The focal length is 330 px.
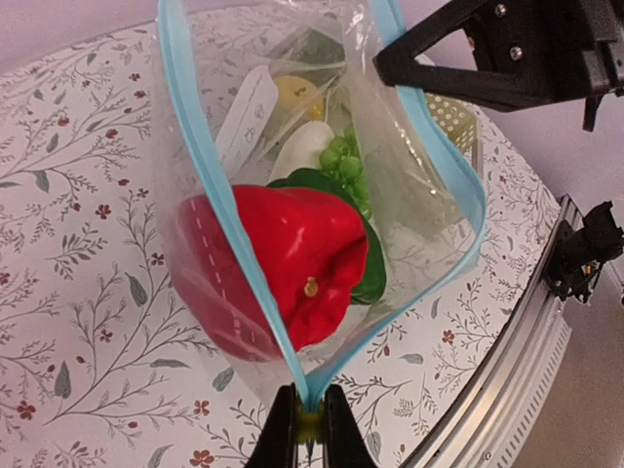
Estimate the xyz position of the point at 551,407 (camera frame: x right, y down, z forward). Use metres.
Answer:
(0.348, 0.255, 0.343)

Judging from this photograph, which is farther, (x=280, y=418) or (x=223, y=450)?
(x=223, y=450)

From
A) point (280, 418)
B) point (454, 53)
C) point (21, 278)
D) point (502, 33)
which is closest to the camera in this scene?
point (280, 418)

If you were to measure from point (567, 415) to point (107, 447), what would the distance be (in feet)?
1.931

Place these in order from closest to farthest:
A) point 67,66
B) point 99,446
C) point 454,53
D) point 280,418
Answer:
point 280,418 → point 99,446 → point 67,66 → point 454,53

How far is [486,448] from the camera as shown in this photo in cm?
29.2

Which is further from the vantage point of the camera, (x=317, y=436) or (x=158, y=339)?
(x=158, y=339)

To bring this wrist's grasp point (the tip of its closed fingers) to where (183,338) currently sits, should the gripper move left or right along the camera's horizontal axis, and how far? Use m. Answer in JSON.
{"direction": "left", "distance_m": 0.109}

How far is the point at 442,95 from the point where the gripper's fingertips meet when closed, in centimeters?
13.8

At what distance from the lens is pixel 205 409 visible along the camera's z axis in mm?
243

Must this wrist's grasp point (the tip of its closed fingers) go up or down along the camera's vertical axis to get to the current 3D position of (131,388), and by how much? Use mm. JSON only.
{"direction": "down", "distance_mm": 82}

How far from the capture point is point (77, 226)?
10.82 inches

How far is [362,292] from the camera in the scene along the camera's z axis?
8.24 inches

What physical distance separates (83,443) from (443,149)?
335 mm

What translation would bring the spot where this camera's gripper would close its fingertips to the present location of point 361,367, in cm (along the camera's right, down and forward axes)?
(5.0, 8.2, 20.8)

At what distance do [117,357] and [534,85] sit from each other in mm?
338

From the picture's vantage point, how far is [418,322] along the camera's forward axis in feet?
1.129

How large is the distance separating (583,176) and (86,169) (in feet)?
2.958

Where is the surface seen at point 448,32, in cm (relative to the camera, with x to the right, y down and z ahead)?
(6.3, -9.0, 12.4)

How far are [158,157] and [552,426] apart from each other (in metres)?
0.625

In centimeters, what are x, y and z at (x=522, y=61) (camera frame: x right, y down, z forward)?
(9.4, -7.4, 11.3)

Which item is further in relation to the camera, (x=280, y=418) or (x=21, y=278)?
(x=21, y=278)

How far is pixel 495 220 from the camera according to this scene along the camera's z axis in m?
0.468

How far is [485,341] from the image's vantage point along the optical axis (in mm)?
359

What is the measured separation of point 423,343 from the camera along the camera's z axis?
333mm

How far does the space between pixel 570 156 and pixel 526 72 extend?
0.674 m

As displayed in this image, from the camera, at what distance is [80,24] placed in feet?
1.229
